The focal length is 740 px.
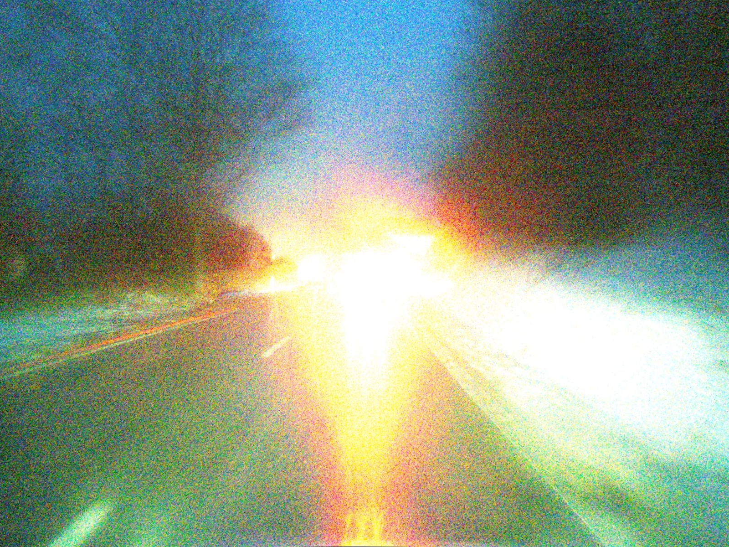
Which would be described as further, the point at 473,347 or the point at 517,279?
the point at 517,279

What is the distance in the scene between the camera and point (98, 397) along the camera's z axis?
8.46 metres

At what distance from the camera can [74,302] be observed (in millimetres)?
21666

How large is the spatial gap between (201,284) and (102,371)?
21.1 metres

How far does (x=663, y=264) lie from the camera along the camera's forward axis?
13619 millimetres

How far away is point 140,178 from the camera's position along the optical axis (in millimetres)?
32826

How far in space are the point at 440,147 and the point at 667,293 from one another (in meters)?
32.5

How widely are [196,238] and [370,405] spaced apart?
24.3 metres

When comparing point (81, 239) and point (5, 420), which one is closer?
point (5, 420)

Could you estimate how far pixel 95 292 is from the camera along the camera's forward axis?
2488cm

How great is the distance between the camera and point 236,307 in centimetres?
2744

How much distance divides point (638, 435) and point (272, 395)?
409 centimetres

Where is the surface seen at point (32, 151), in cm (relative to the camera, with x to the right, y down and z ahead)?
(-819, -288, 1797)

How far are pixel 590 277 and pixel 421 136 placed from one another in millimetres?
27857

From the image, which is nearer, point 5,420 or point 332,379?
point 5,420

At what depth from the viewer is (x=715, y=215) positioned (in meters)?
13.5

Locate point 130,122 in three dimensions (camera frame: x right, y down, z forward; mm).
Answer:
(-7968, -4899, 24869)

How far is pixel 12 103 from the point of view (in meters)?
16.7

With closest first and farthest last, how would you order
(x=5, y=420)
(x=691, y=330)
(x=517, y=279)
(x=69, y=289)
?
(x=5, y=420) → (x=691, y=330) → (x=69, y=289) → (x=517, y=279)

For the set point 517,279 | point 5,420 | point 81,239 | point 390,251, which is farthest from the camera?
point 390,251

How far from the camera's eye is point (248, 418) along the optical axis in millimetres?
7308

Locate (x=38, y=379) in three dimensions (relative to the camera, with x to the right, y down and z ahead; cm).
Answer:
(-425, 133, 953)

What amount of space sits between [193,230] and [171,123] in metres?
5.95
